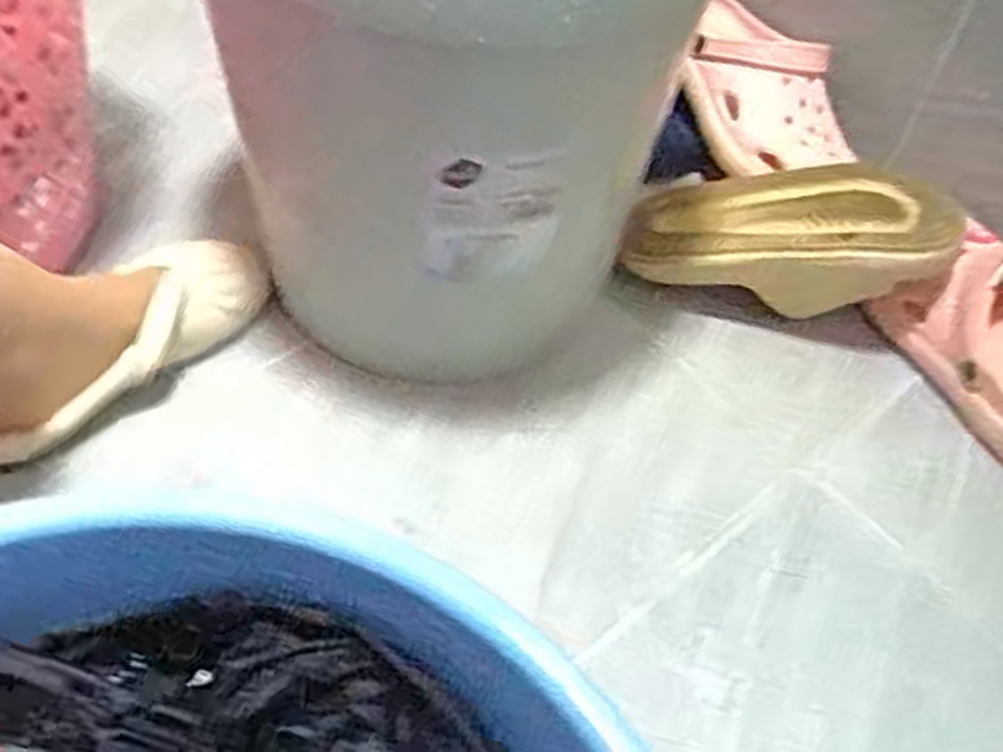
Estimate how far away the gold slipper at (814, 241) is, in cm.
80.2
